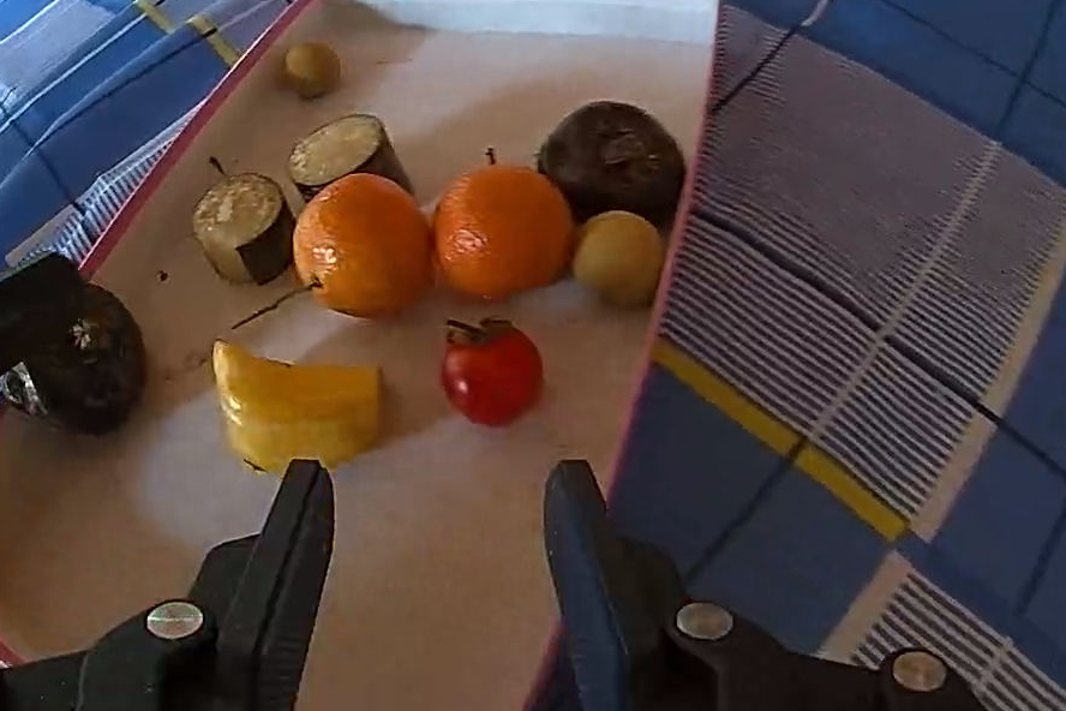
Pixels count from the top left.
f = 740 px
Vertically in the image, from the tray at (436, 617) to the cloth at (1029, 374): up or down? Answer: up
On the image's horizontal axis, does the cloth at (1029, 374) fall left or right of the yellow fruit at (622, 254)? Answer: right
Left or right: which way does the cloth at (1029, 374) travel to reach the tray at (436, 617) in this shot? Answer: left
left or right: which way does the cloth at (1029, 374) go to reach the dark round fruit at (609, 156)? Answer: left
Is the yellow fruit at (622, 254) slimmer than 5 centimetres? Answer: yes
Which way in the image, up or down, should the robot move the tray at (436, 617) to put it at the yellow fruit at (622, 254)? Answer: up
